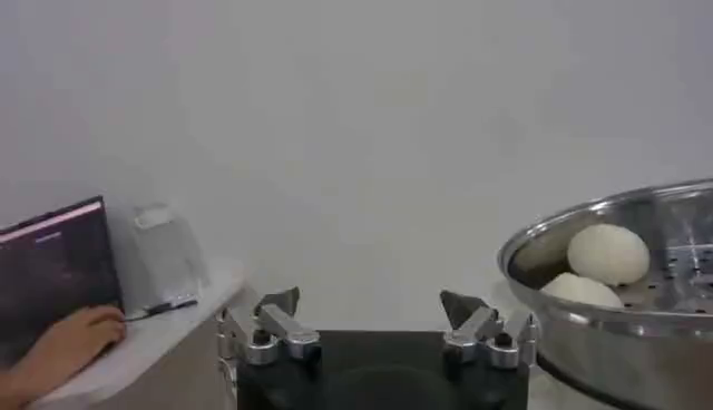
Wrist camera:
Query: Looking at this photo, what's the depth of the surface at x=186, y=223? Reply in plain English.
Result: The photo places the surface at x=186, y=223 at a depth of 77.0 cm.
Query: the depth at the surface at x=628, y=157? Reply in plain English.
Result: The camera is separated from the surface at x=628, y=157 by 59.5 cm.
Query: What depth does the camera see the surface at x=289, y=60 at? Reply in plain English.
Result: The distance from the camera to the surface at x=289, y=60 is 66.9 cm.
Query: Say the depth of the surface at x=501, y=130. Reply in plain English.
Result: The estimated depth of the surface at x=501, y=130 from the camera is 62.5 cm.
Query: In this photo, does the surface at x=93, y=154 lie less than 40 cm from the point the shot was taken from?
Result: No
Query: Straight-line distance, the surface at x=666, y=49 to the surface at x=289, y=60? Reply in plain English.
Result: The surface at x=289, y=60 lies at a distance from the surface at x=666, y=49 of about 60.4 cm.
Query: What's the camera's distance to the surface at x=664, y=214? Reply in plain English.
Result: Looking through the camera, the surface at x=664, y=214 is about 40.9 cm away.
